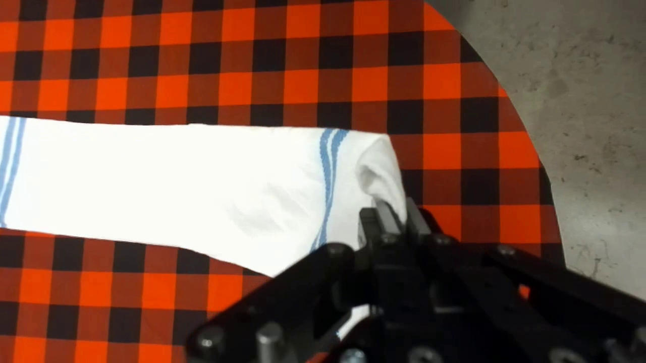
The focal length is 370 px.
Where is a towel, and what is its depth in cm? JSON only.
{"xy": [162, 182], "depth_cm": 44.2}
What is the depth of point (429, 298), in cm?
9.3
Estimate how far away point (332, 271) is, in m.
0.11
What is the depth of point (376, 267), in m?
0.11
